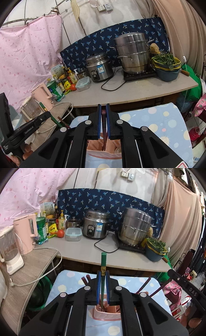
**In this photo, does the spot at [45, 232] lie less than 1100 millimetres from the point the shot was taken from? True or false?**
true

**Along the viewing direction, how far away is the rice cooker seen at [96, 227] (millimeters)? Leave out the unit.**
661

**For the spot at [84, 210] and the green basin seen at [41, 292], how much farther from the camera is the first (millimeters)? Leave out the unit.**
451

**Please tell me the depth of the counter seen at [83, 251] as seen from the camera. I need it in millimeters. Leave out the unit.**
561

**distance from camera to the pink utensil basket seen at [107, 315] (millimeters)? Leave out the unit.**
182

**Need depth of the steel steamer pot seen at [135, 227] from the camera. I need it in millimeters. Leave out the unit.**
580

**The spot at [145, 242] is how far from the camera (millimeters)? Leave out the unit.**
729

**In this picture, how far from the camera is the spot at [62, 244] (millimeters)? Leave out the unit.**
577

